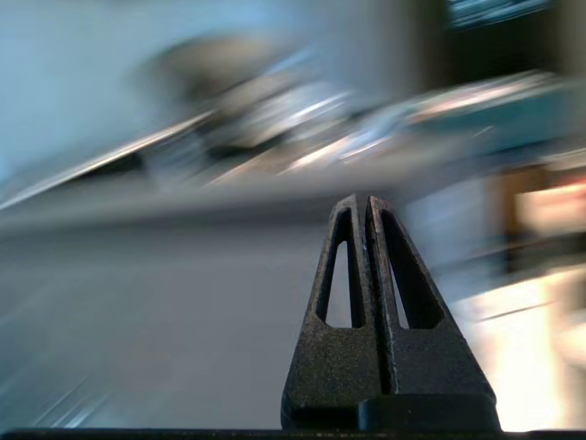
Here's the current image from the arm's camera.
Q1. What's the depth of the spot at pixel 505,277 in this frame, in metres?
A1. That's 0.592 m.

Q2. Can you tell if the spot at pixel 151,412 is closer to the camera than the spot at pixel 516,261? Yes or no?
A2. Yes.

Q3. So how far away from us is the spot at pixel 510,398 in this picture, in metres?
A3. Around 0.416 m.

